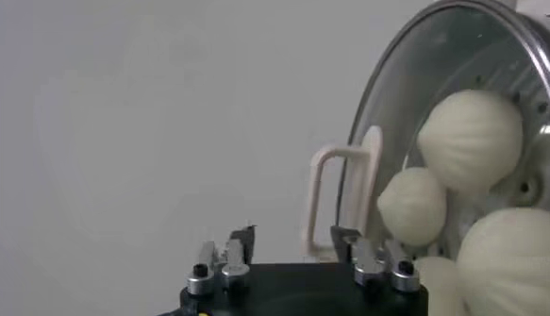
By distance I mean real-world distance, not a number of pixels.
Please estimate how far the spot at pixel 327,123 lies from the spot at pixel 124,283.
=> 0.427 m
Depth of the spot at pixel 101,309 from the viewer?
=> 0.506 m
Along the viewing direction, how far away is the spot at pixel 124,283?
=> 0.506 m
Give the 3D distance separating the spot at pixel 257,187 and the spot at pixel 215,157.
=> 0.084 m
From where this photo was taken, how far away is the spot at pixel 215,157?
=> 0.507 m
Tell me how far into the scene the spot at pixel 335,190 sits, measured from the camera.
=> 0.519 m
